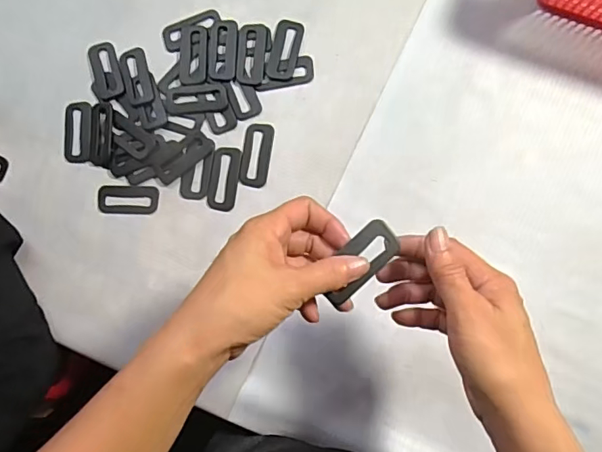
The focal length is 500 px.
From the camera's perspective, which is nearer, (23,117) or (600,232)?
(600,232)

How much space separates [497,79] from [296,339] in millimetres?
302

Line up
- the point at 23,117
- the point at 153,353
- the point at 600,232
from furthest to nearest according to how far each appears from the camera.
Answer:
the point at 23,117, the point at 600,232, the point at 153,353

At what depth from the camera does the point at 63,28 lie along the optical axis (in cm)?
50.7

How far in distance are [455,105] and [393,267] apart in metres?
0.205

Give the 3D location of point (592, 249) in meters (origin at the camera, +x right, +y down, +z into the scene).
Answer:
(0.255, 0.020, 0.437)

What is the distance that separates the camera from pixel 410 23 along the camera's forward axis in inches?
18.59

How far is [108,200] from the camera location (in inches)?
19.22

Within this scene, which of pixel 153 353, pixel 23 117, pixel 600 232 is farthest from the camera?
pixel 23 117

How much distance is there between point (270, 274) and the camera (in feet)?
0.904

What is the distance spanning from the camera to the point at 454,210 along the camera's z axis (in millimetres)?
451

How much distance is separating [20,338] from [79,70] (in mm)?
264

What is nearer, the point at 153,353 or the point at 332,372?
the point at 153,353

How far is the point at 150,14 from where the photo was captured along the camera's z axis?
1.639 ft

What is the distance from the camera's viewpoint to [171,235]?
47.2 cm

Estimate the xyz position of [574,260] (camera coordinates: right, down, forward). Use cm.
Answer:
(23.9, 3.0, 43.7)

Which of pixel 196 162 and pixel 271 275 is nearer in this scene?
pixel 271 275

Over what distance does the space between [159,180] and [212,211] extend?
61 millimetres

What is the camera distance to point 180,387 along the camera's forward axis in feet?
0.856

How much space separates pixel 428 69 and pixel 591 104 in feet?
0.481

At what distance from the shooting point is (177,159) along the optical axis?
0.479 metres

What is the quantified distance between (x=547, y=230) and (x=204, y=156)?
1.047ft

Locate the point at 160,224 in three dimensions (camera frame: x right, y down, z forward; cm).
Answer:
(-13.4, -0.2, 47.5)
